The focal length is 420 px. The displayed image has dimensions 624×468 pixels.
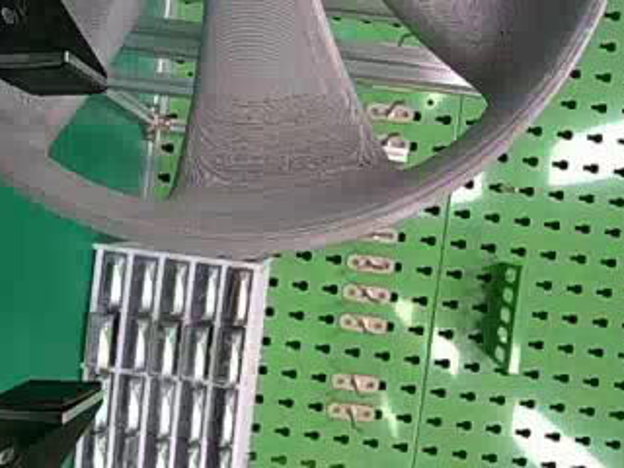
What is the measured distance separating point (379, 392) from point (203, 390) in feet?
0.996

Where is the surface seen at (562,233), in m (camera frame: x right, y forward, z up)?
(0.411, 0.694, 0.002)

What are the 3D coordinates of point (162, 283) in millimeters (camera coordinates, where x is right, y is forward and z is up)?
(-198, 553, -66)

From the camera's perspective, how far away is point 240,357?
54.3 cm

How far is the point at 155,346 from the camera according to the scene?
21.47 inches

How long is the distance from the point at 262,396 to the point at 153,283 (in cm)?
29.4

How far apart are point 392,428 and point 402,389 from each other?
0.068m

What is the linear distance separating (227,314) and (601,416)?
645 mm

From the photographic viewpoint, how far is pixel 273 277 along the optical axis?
27.66 inches

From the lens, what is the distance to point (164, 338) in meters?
0.542

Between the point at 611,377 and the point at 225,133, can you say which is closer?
the point at 225,133

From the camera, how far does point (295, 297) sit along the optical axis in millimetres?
697

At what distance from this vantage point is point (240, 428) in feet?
1.825

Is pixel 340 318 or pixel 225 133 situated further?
pixel 340 318

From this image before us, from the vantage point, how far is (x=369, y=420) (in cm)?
70.0

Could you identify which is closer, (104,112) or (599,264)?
(104,112)

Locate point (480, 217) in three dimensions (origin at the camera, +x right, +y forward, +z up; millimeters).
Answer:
(277, 695, 27)

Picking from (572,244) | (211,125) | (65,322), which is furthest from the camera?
(572,244)

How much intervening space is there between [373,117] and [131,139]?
0.382m

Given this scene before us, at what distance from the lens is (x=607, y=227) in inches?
27.27

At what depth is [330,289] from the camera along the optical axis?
2.298 ft

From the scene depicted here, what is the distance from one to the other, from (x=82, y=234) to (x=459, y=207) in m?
0.561

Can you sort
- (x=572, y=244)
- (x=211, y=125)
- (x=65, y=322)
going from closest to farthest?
(x=211, y=125)
(x=65, y=322)
(x=572, y=244)
